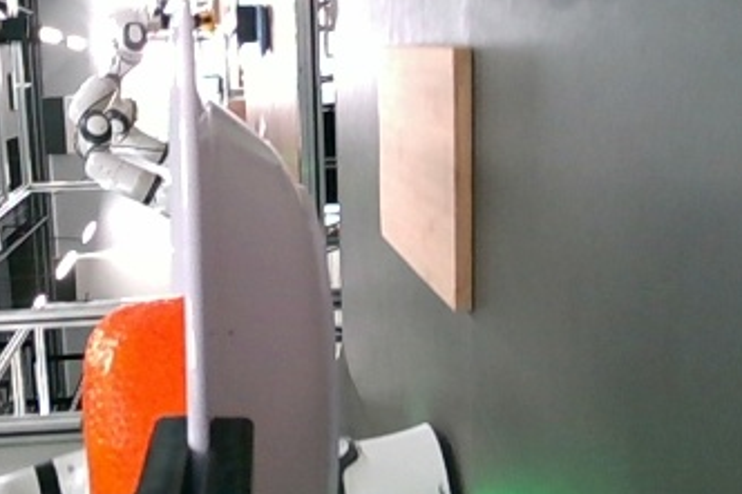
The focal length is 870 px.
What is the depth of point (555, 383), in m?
0.599
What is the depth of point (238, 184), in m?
0.189
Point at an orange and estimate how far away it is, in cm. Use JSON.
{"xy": [135, 372], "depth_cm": 20.3}
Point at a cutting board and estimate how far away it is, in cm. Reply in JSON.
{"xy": [427, 81], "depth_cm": 84.7}
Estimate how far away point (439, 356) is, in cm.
90.3
